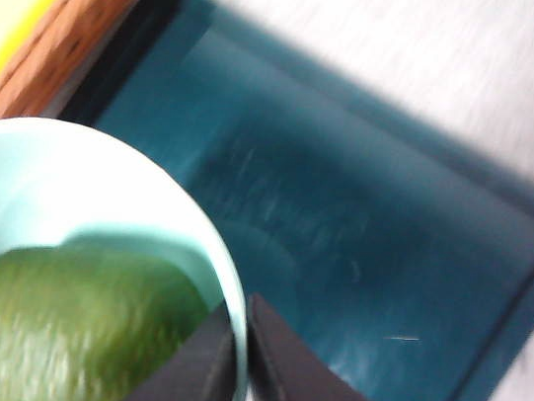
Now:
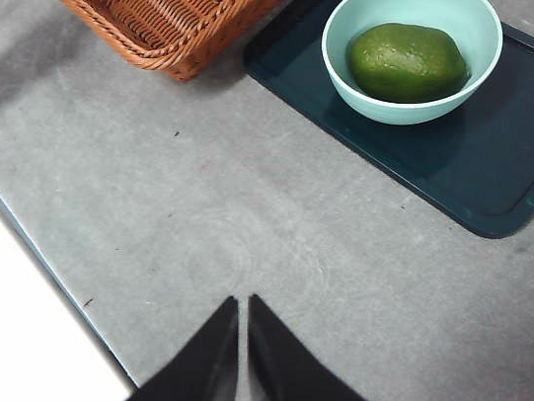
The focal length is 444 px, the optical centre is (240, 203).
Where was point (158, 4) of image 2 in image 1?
out of view
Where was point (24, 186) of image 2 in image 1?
out of view
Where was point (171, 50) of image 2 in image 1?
out of view
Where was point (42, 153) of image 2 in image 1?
out of view
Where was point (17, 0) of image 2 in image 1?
out of view
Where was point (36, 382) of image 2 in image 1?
out of view
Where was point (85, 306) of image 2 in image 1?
out of view
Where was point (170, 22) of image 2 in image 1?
out of view
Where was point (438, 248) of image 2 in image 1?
out of view
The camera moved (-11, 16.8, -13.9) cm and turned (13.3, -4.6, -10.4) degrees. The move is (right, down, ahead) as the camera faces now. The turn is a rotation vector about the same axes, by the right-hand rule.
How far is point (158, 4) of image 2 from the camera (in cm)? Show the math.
Match in image 1: out of view, so can't triangulate
Depth ≈ 44.7 cm
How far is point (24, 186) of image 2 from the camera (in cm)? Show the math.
Match in image 1: out of view, so can't triangulate
Depth ≈ 40.1 cm
